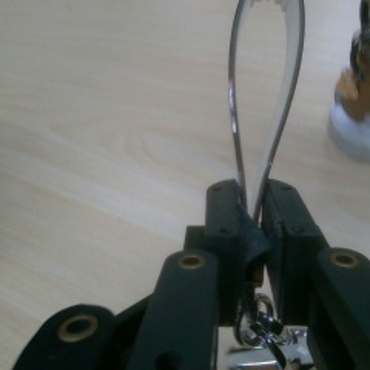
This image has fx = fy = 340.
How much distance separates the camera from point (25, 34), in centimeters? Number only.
38.6

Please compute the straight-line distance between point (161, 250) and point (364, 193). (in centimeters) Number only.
13.8

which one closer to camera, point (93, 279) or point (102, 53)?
point (93, 279)

